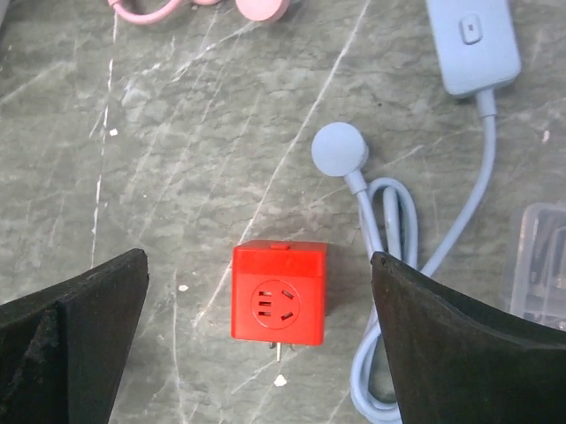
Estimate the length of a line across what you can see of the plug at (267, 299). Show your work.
True size ≈ 5.9 cm
Edges: (232, 298), (324, 301)
Size in the image = √((324 − 232)² + (301 − 298)²) = 92 px
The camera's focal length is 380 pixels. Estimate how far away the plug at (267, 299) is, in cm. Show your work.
Distance from the camera = focal length × true size ÷ size in the image = 380 × 5.9 ÷ 92 = 24.4 cm
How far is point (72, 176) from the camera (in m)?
0.330
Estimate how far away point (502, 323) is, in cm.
7.8
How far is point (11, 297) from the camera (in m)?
0.342
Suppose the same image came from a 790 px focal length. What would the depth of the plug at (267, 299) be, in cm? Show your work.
Distance from the camera = focal length × true size ÷ size in the image = 790 × 5.9 ÷ 92 = 50.7 cm
